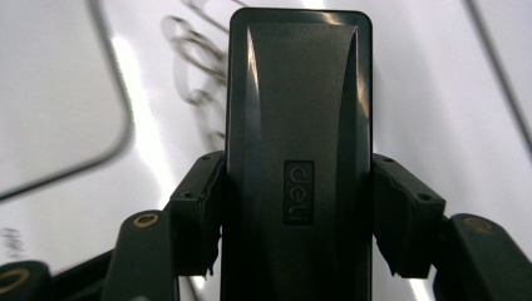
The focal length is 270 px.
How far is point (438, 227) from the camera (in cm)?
6.2
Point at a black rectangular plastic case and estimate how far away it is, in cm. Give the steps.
Location: (296, 251)
Edges: (226, 154), (369, 156)
Apparent span = sqrt((369 - 226)**2 + (156 - 154)**2) = 143 px
Actual span ~ 4.2 cm
Distance = focal length * actual span / apparent span = 270 * 4.2 / 143 = 7.9 cm
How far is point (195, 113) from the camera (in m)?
0.117
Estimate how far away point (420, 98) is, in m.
0.121
